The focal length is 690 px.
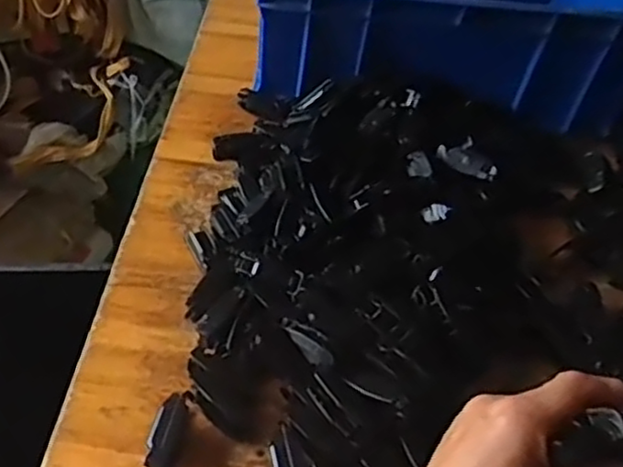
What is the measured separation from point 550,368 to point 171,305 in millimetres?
254

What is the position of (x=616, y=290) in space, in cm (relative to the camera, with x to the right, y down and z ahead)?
(21.7, 4.1, 54.5)

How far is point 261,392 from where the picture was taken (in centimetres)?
43.7

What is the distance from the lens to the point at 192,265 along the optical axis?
1.656 feet

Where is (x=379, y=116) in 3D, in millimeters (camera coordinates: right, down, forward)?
(52, -98, 587)

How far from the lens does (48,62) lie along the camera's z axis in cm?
141.1

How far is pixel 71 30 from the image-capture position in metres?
1.399

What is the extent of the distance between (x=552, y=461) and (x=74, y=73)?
4.433 ft

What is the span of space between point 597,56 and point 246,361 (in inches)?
15.26

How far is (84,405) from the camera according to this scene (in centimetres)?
41.8

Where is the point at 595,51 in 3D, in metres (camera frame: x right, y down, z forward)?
(0.224, -0.149, 0.595)

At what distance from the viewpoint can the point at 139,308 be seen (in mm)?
475

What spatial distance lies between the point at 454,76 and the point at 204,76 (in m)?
0.238

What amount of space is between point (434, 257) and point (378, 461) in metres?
0.149

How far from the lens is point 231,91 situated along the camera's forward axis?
65.4cm

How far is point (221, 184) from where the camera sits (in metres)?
0.569

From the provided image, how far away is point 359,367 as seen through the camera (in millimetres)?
430
